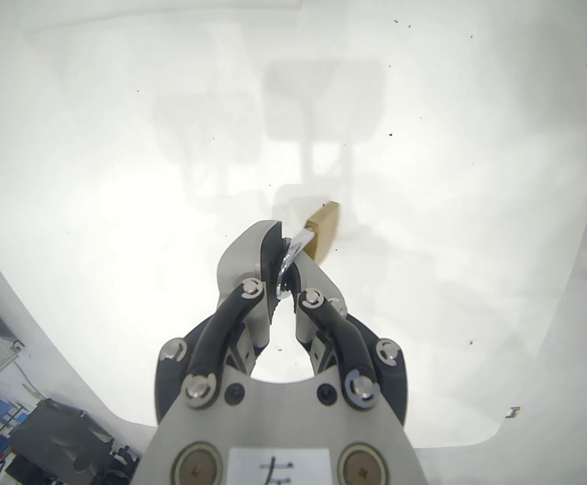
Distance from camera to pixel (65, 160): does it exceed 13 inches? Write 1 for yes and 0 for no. 0
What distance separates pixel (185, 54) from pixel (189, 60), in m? It's about 0.004 metres.
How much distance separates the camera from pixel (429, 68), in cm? Roughly 11.5 centimetres.
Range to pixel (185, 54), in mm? It's about 127 millimetres away.
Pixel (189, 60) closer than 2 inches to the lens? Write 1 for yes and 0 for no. 0
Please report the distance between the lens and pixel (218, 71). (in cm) Estimated at 12.9 centimetres.
